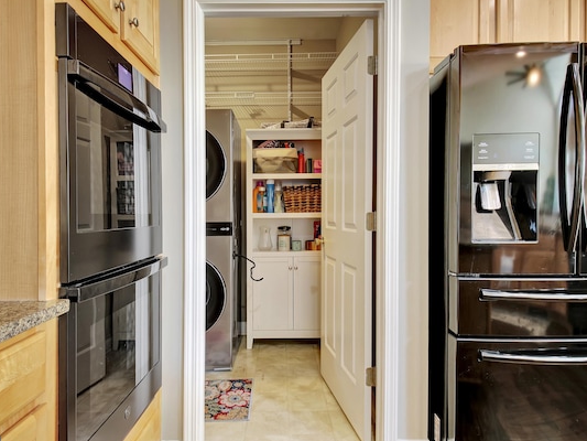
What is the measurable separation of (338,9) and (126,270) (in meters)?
1.44

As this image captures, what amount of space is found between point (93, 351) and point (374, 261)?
1.27m

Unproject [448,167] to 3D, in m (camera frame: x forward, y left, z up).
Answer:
(1.52, -0.63, 0.22)

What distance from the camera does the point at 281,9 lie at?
1696 millimetres

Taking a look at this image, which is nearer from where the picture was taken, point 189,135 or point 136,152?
point 136,152

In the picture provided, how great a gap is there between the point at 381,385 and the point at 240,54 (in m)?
2.98

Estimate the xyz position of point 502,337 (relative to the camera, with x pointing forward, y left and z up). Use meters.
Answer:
(1.45, -0.81, -0.45)

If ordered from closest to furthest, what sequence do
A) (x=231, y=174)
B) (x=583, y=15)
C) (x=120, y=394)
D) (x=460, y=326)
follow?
(x=120, y=394)
(x=460, y=326)
(x=583, y=15)
(x=231, y=174)

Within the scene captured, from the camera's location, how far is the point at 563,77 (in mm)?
1426

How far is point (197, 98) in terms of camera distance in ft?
5.46

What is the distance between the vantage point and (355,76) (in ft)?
6.40

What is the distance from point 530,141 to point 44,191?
162 cm

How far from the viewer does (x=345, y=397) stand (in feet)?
6.82

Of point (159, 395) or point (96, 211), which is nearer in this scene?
point (96, 211)

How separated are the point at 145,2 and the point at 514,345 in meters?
1.99

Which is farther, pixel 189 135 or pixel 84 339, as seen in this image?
pixel 189 135

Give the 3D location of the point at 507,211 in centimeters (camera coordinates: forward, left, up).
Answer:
(146, -83, 4)

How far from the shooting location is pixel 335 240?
7.53 feet

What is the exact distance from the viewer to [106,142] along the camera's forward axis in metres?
1.11

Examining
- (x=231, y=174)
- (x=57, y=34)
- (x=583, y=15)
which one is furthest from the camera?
(x=231, y=174)

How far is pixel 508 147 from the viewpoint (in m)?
1.44

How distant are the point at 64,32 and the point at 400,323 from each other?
5.28 feet

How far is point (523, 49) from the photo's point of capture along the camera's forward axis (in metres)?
1.43
